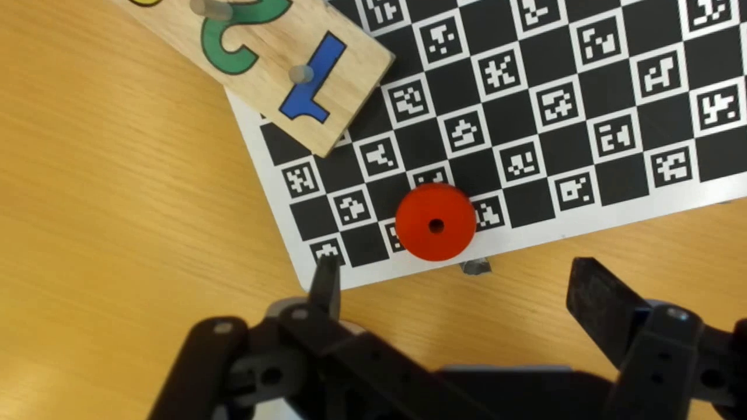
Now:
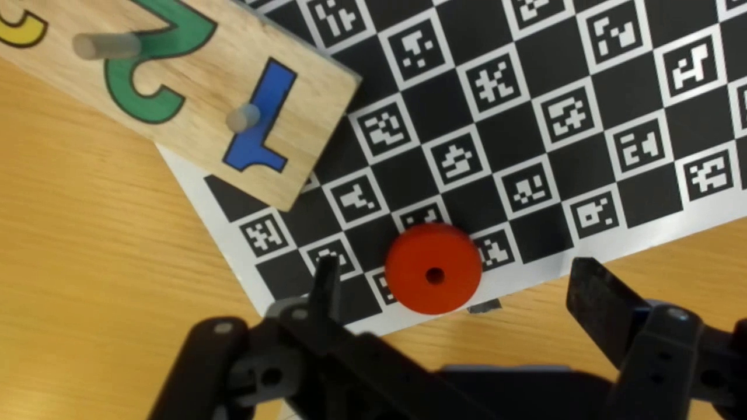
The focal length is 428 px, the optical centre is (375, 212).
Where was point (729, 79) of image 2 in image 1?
[690, 88]
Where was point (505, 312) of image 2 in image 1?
[494, 278]
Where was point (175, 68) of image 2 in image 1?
[255, 32]
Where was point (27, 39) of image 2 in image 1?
[150, 1]
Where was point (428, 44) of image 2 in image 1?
[450, 36]
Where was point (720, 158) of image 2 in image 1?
[681, 153]
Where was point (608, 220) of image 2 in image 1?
[585, 197]
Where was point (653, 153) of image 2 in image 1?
[626, 143]
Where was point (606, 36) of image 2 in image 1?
[592, 43]
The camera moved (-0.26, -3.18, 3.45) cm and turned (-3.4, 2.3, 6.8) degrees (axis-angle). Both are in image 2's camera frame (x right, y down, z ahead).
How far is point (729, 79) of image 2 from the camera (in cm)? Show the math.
Same point in image 1: (690, 88)
Lens distortion: small
Corrected for the turn = (690, 88) rotated by (3.4, -2.3, -6.8) degrees = (653, 28)
Parallax in x = 653 - 729 = -76 px
Pixels from centre = 653 - 375 = 278 px
Depth = (focal length · move right - pixels from centre · move ahead) / parallax = (428 · (-0.26) - 278 · 3.45) / (-76) = (-111.28 - 959.1) / (-76) = -1070.38 / (-76) = 14.1 cm
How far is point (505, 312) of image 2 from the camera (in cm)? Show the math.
Same point in image 1: (494, 278)
Lens distortion: small
Corrected for the turn = (494, 278) rotated by (3.4, -2.3, -6.8) degrees = (480, 238)
Parallax in y = 238 - 312 = -74 px
Pixels from centre = 238 - 212 = 26 px
Depth = (focal length · move down - pixels from centre · move ahead) / parallax = (428 · (-3.18) - 26 · 3.45) / (-74) = (-1361.04 - 89.7) / (-74) = -1450.74 / (-74) = 19.6 cm
